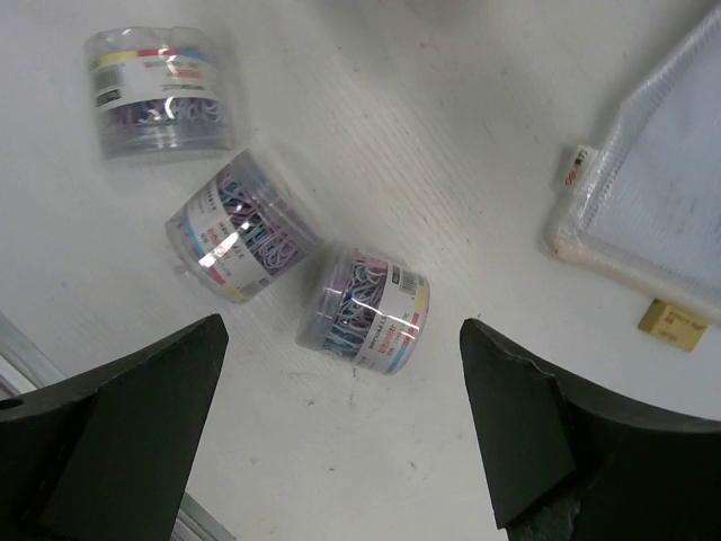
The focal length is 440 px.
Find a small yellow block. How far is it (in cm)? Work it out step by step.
Location: (673, 324)
Endpoints: (664, 341), (681, 308)
Apparent size = √((681 − 664)² + (341 − 308)²) = 37 px
Actual size ≈ 2.3 cm
Distance from the camera = focal length × actual size / apparent size = 440 × 2.3 / 37 = 27.4 cm
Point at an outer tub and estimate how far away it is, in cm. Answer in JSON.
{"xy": [161, 90], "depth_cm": 18.4}
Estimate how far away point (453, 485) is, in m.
0.30
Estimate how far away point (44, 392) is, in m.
0.08
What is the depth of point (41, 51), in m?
0.23
